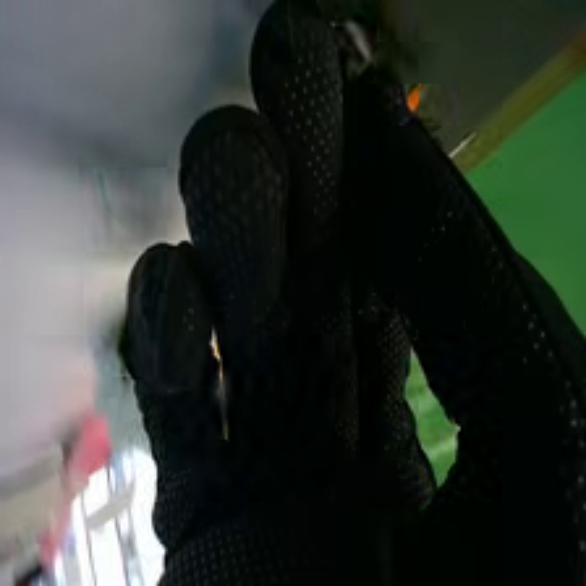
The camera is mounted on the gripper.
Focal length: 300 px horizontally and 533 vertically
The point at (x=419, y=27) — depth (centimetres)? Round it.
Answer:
roughly 11 centimetres
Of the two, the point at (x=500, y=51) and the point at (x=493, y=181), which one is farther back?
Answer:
the point at (x=493, y=181)
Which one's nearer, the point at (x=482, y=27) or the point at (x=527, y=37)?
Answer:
the point at (x=482, y=27)
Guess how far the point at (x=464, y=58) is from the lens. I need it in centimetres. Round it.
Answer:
roughly 15 centimetres
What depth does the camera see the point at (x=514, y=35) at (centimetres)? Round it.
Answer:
roughly 15 centimetres
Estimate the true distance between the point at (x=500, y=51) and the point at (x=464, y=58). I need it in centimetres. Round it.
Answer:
roughly 3 centimetres
